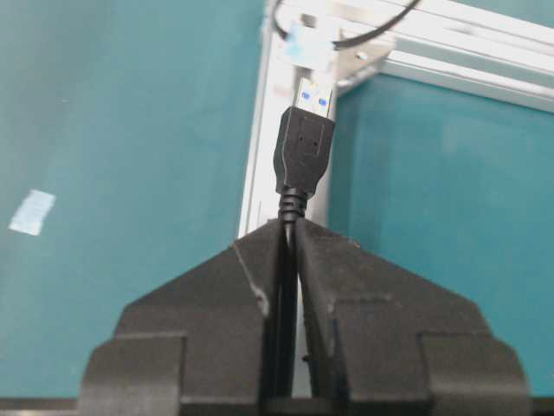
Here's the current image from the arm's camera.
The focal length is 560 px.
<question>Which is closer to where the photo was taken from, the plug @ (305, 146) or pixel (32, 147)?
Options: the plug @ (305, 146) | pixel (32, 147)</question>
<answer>the plug @ (305, 146)</answer>
